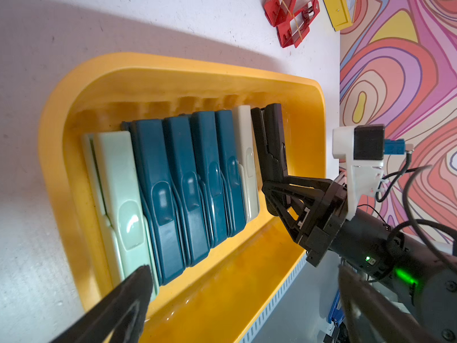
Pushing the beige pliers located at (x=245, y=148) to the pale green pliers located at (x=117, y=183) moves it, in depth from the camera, closer
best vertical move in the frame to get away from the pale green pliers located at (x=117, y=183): down
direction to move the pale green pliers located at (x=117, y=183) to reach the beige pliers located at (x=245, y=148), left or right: right
